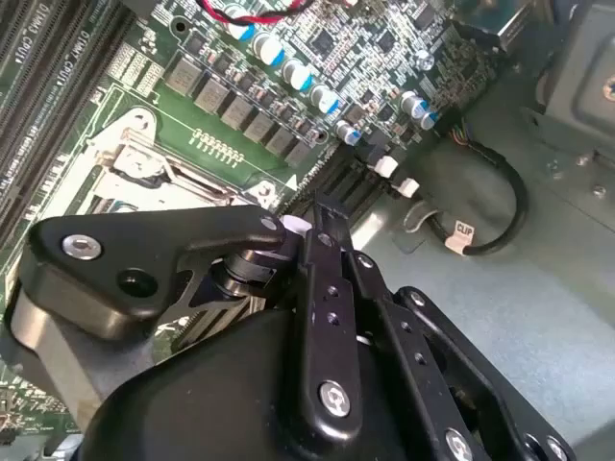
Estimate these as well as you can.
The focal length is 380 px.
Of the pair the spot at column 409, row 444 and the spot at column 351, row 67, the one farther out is the spot at column 351, row 67.
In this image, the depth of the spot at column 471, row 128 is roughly 6.9 inches.
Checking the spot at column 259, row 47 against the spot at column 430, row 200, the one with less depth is the spot at column 259, row 47.
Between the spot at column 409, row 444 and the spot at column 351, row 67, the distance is 4.9 inches.
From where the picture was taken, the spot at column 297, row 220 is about 5.2 inches away.
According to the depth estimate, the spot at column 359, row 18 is 5.2 inches from the camera.
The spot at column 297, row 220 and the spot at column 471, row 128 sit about 3.9 inches from each other.
